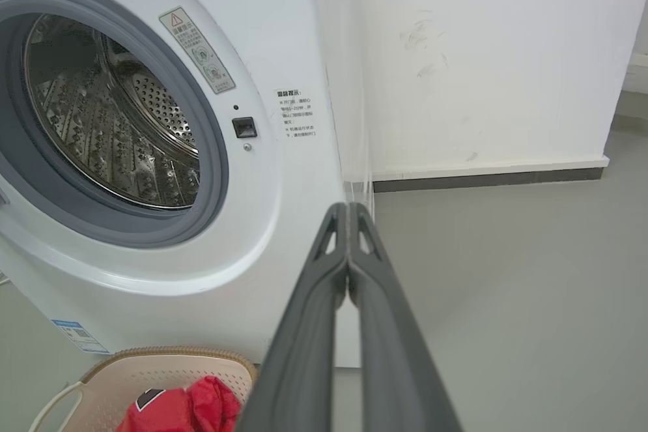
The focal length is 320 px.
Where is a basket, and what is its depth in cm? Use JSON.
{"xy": [122, 370], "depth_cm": 51.4}
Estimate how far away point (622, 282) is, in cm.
65.7
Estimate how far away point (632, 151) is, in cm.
103.9
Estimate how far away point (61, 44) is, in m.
0.500
